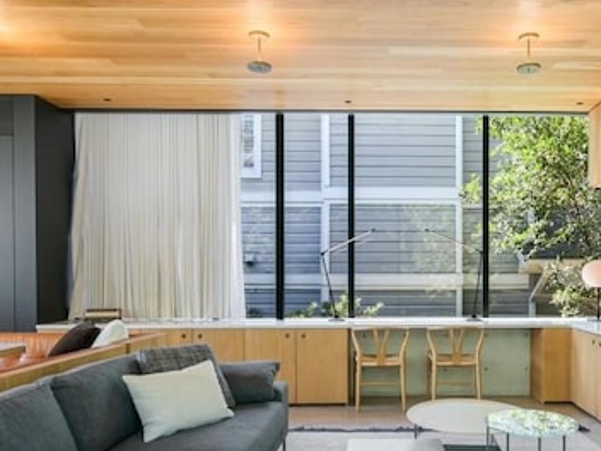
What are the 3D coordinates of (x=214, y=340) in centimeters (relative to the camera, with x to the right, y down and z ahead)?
(-75, 105, 503)

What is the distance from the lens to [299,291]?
5597mm

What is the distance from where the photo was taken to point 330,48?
3.77 m

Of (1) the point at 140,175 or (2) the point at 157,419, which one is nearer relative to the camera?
(2) the point at 157,419

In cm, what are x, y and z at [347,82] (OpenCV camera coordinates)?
(40, -111, 441)

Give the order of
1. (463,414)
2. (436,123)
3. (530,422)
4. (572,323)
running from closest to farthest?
(530,422), (463,414), (572,323), (436,123)

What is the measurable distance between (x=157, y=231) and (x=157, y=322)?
88cm

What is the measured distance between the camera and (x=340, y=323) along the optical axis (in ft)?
16.4

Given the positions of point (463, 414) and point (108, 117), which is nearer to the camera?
point (463, 414)

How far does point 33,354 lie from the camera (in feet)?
13.7

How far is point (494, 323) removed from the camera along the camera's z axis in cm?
475

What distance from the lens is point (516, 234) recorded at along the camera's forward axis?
17.3 feet

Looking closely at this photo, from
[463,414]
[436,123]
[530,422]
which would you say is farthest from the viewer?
[436,123]

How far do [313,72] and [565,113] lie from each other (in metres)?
2.47

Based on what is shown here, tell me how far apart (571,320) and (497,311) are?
0.73 m

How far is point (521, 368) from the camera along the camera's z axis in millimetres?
5011

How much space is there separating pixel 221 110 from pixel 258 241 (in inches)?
51.0

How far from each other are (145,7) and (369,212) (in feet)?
9.47

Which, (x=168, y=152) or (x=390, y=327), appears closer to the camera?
(x=390, y=327)

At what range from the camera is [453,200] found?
544 cm

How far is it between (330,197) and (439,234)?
3.88 feet

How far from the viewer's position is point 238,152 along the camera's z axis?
18.3 feet

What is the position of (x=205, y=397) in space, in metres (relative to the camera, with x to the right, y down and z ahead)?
(-0.48, 0.90, 2.89)
